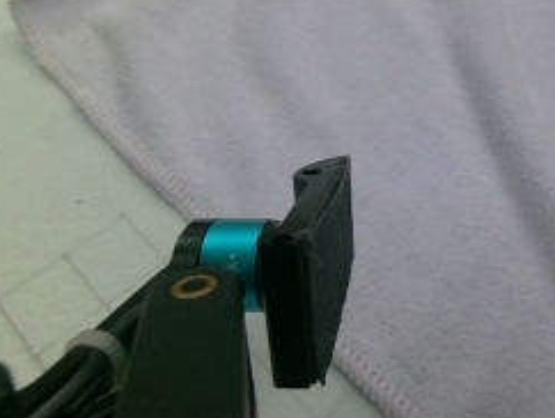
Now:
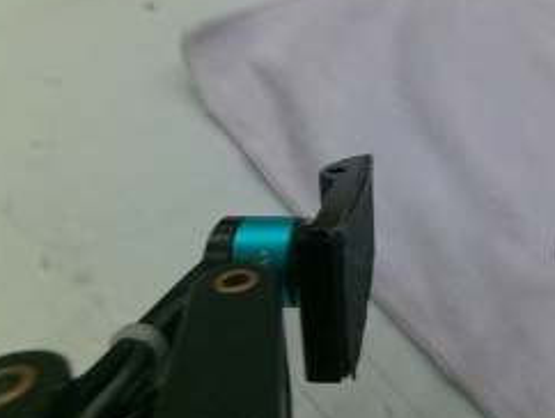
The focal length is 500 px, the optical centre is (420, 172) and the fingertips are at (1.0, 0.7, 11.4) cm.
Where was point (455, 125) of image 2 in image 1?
[288, 66]
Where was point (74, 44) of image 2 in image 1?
out of view
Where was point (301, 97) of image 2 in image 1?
[136, 48]
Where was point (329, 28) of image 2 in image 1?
out of view
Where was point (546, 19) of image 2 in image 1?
out of view
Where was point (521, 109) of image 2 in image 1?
[356, 50]
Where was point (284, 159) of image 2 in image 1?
[111, 102]
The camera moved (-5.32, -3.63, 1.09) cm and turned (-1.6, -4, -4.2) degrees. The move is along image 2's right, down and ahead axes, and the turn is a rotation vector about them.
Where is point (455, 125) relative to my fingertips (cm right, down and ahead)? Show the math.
In image 1: (288, 66)
Lens distortion: small
Corrected for the turn = (288, 66) rotated by (1.6, 4, 4.2) degrees = (332, 45)
Shift in x = 332 - 455 = -123 px
Pixels from centre = 332 - 420 = -88 px
Depth = (focal length · move right - pixels from centre · move ahead) / shift = (500 · (-5.32) - (-88) · 1.09) / (-123) = (-2660 - (-95.92)) / (-123) = -2564.08 / (-123) = 20.8 cm
Right of the camera = (x - centre x) · depth / focal length = (455 - 420) · 20.8 / 500 = 1.5 cm
Down from the camera = (y - centre y) · depth / focal length = (125 - 172) · 20.8 / 500 = -2.0 cm
From the fingertips = (right, down, depth) - fingertips = (1.5, -2.0, 20.8) - (1.0, 0.7, 11.4) = (0.5, -2.7, 9.4) cm
Between the fingers? no
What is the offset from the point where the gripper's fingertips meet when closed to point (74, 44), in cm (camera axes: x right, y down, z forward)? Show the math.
In image 1: out of view, so can't triangulate
Depth by eye ≈ 22.0 cm
Right of the camera ≈ -15.4 cm
Down from the camera ≈ -5.7 cm
From the fingertips = (right, down, depth) - fingertips = (-15.4, -5.7, 22.0) - (1.0, 0.7, 11.4) = (-16.4, -6.4, 10.6) cm
Between the fingers? no
